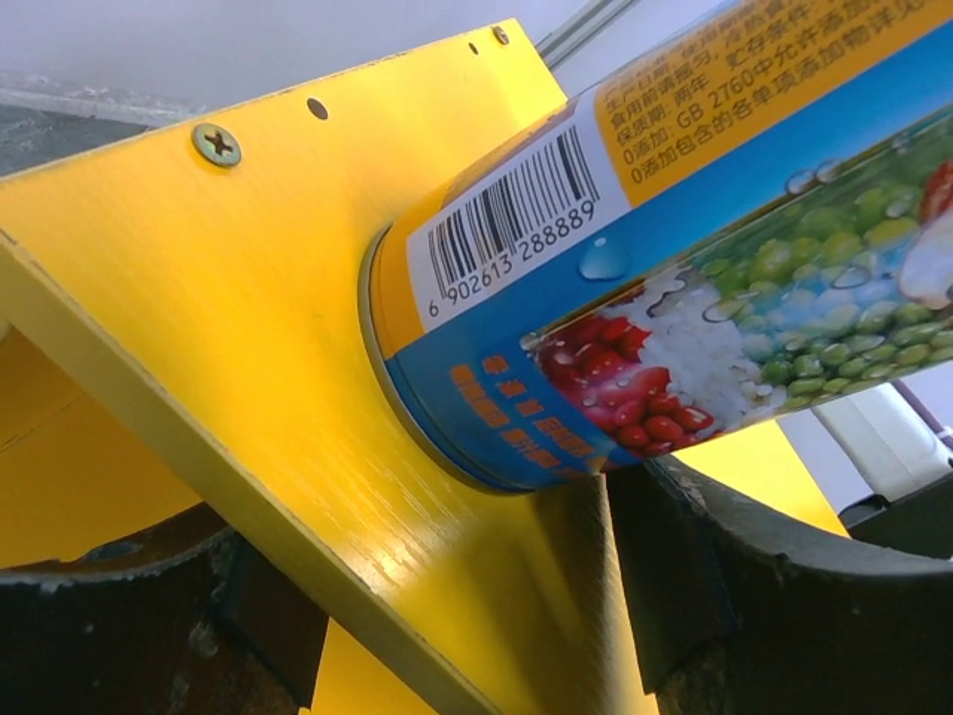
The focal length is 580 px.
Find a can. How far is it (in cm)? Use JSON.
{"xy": [706, 252], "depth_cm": 7.2}
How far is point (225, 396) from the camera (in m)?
0.077
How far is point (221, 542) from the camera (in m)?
0.077
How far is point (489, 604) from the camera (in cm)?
9.6
